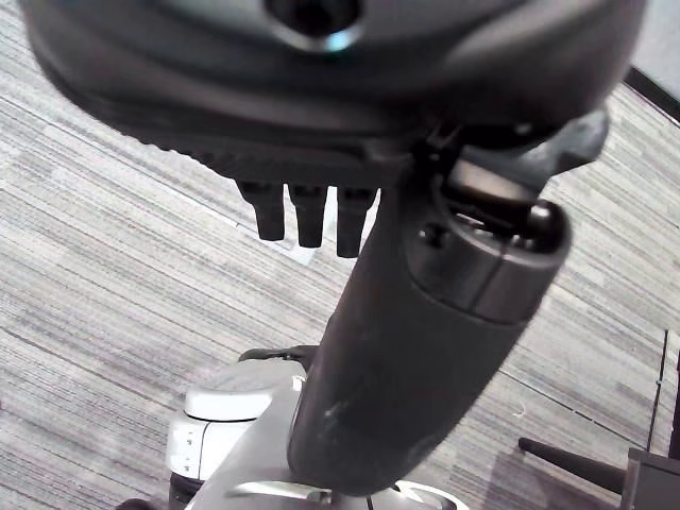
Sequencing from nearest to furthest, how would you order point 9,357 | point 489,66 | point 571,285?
point 489,66 → point 9,357 → point 571,285

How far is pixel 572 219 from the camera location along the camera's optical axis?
33.88 inches

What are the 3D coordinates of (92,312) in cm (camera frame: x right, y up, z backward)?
(-42.4, -7.8, -54.4)

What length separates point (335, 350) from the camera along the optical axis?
0.083m

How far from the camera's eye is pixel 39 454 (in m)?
0.485

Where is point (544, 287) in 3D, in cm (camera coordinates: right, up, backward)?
(3.9, -0.4, -6.1)

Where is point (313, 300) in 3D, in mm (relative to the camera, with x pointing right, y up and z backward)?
(-54, -67, -645)

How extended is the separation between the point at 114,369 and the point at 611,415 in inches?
42.44

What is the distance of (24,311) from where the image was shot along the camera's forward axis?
0.518m

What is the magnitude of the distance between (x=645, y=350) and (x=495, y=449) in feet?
1.727

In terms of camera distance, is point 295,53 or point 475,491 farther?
point 475,491

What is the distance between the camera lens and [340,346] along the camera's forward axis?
0.082 meters

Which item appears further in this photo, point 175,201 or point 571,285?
point 571,285

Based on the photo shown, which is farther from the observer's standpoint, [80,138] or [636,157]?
[636,157]

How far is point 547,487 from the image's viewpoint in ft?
2.254

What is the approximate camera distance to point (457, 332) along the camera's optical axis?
66mm

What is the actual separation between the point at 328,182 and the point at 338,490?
97 millimetres

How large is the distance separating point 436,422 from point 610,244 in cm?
107.9

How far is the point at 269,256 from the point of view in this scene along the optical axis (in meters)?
0.641

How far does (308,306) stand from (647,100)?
1.343 metres

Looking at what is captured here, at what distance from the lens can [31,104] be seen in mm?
588

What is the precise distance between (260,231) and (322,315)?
52.0 centimetres

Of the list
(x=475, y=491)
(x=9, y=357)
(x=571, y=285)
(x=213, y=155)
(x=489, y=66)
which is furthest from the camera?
(x=571, y=285)
